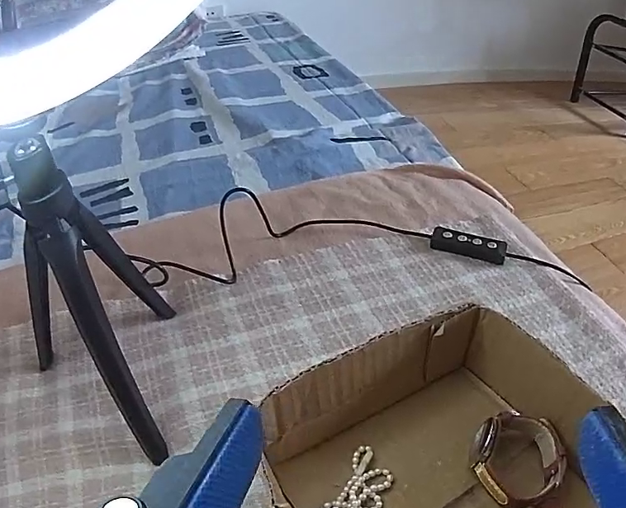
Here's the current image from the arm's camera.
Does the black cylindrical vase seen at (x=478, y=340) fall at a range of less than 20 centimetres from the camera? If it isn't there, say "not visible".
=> not visible
In this picture, how far from the camera is the cardboard box seen at (x=454, y=345)? No need to be exact. If it isn't there, say "not visible".
=> The cardboard box seen at (x=454, y=345) has a depth from the camera of 32 centimetres.
